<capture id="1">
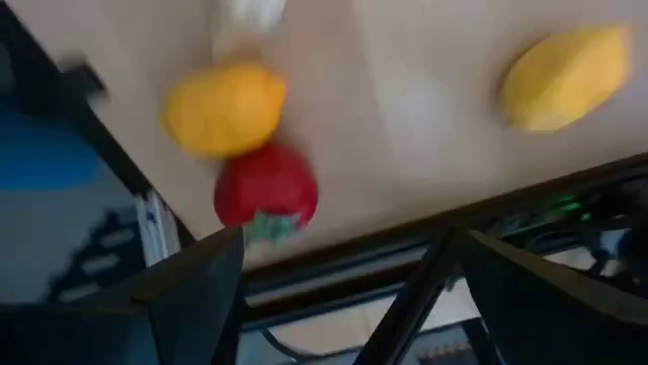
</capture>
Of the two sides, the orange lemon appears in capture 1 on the left.
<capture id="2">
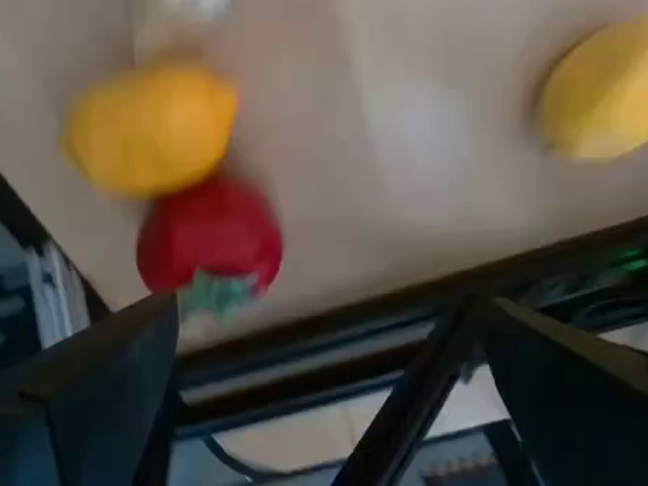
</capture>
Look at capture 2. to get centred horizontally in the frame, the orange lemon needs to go right.
